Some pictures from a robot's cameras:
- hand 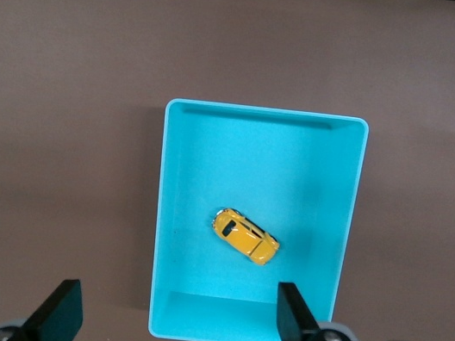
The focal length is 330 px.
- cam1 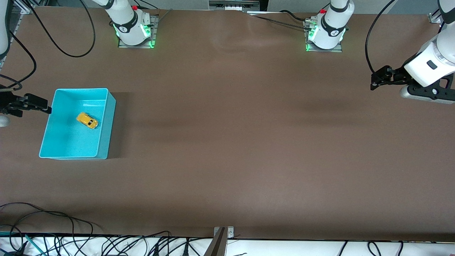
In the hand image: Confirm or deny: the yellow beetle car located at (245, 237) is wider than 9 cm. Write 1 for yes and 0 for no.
0
